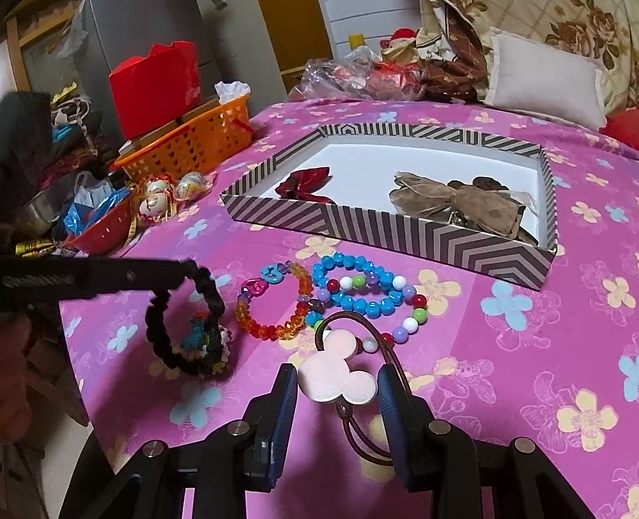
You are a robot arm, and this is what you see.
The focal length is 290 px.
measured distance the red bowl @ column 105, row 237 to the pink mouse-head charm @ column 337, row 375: 46 cm
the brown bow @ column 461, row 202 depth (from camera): 20 cm
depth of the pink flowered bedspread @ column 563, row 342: 13 cm
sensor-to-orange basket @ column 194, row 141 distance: 50 cm
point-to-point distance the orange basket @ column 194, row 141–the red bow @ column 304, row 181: 32 cm
